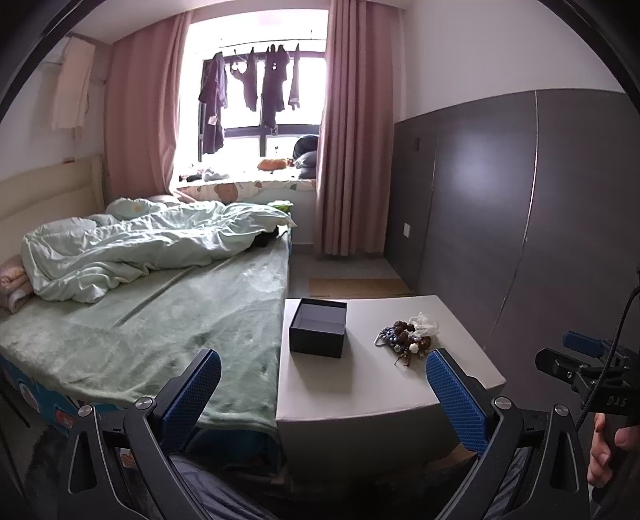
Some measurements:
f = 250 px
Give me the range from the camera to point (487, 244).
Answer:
Its depth is about 81.8 cm.
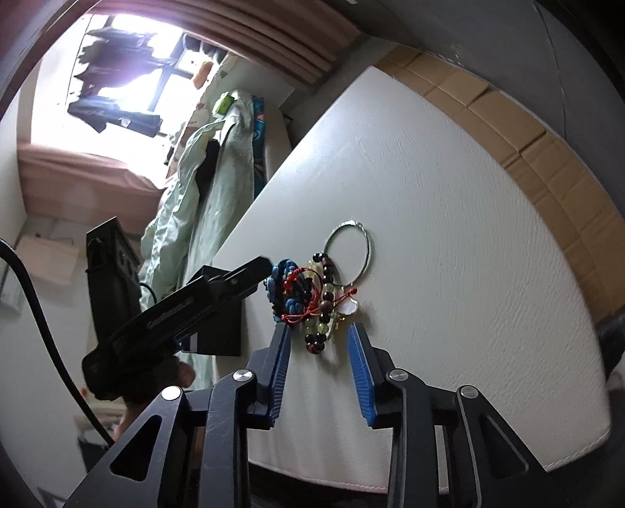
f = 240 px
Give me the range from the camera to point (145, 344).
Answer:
Its depth is about 10.4 cm.
